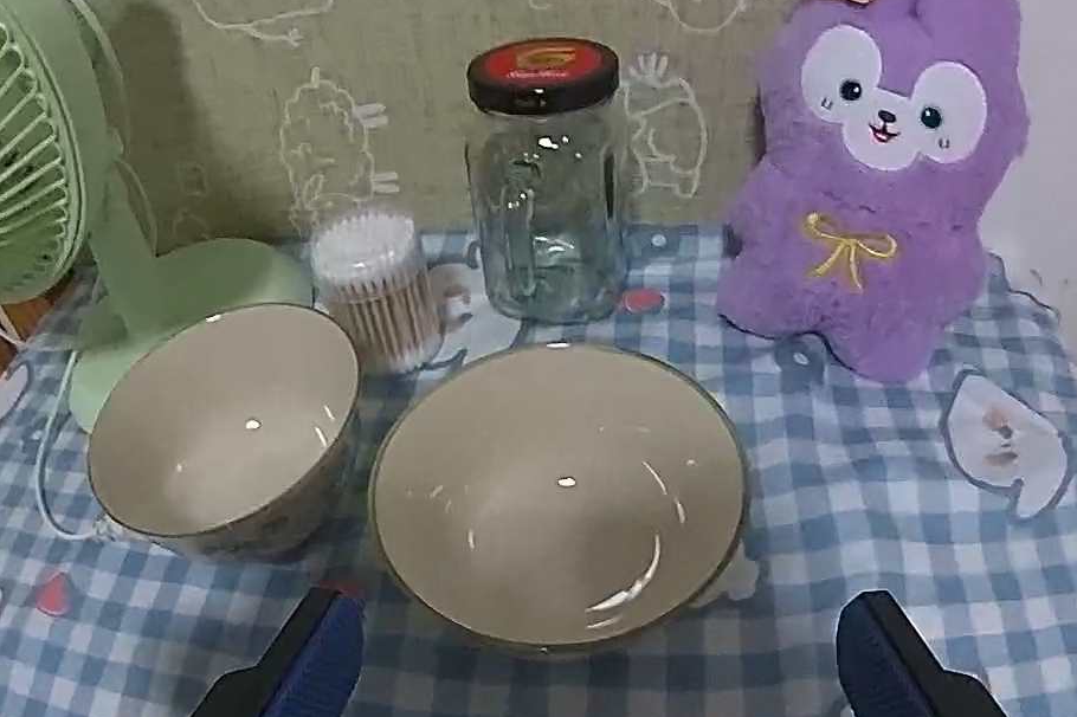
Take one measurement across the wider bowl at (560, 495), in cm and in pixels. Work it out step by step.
Real size ≈ 12.6 cm
Edges: (381, 547), (737, 443)
Apparent size = √((737 − 381)² + (547 − 443)²) = 371 px
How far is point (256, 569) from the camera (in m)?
0.296
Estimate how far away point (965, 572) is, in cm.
28.2
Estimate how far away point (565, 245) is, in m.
0.351
